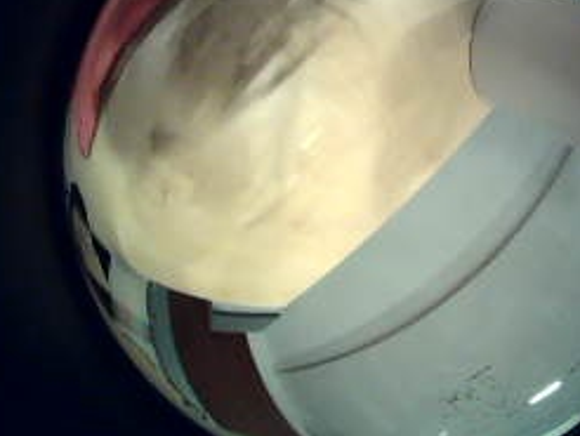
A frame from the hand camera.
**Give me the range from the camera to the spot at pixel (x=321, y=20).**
about 7.2 cm

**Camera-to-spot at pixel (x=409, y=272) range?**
about 59.0 cm

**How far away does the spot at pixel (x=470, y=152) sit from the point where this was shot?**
about 39.0 cm

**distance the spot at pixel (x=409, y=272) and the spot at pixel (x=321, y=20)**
about 75.9 cm

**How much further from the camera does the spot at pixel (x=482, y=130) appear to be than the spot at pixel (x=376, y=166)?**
about 16.7 cm

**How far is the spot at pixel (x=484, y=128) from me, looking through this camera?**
about 32.7 cm

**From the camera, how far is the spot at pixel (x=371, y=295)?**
about 71.9 cm

